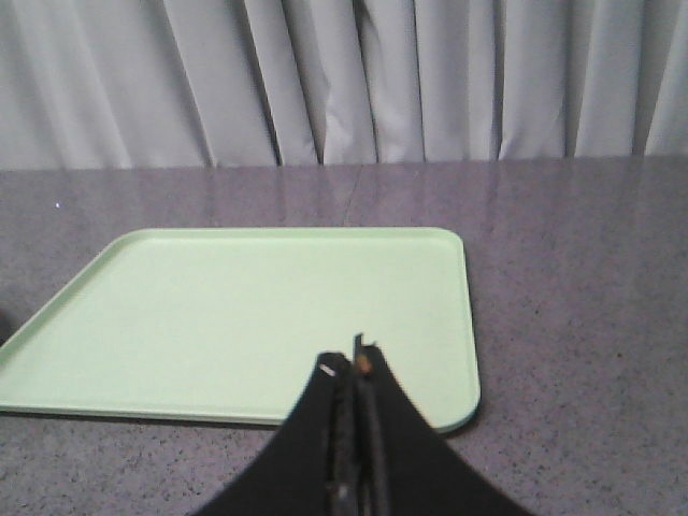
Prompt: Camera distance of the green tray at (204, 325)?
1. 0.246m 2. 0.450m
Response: 2

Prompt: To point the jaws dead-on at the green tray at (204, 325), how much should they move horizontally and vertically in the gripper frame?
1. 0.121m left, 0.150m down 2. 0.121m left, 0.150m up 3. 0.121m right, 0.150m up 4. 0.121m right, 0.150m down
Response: 1

